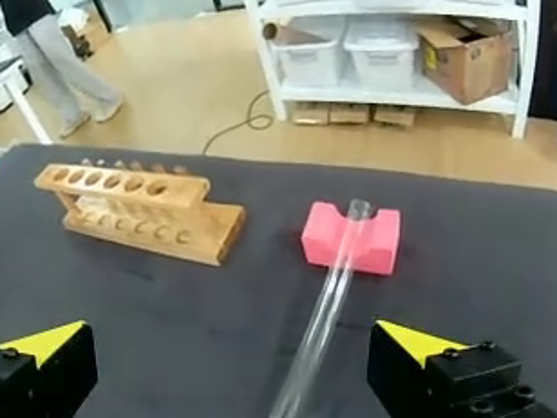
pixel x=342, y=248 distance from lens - 12.6 in
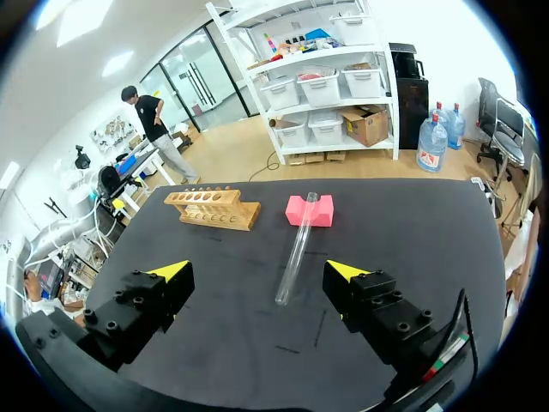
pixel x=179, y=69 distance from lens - 124.7 in
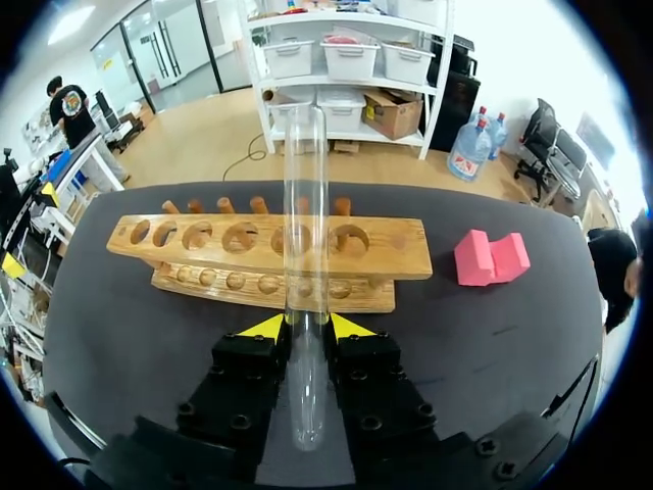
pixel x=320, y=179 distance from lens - 3.9 in
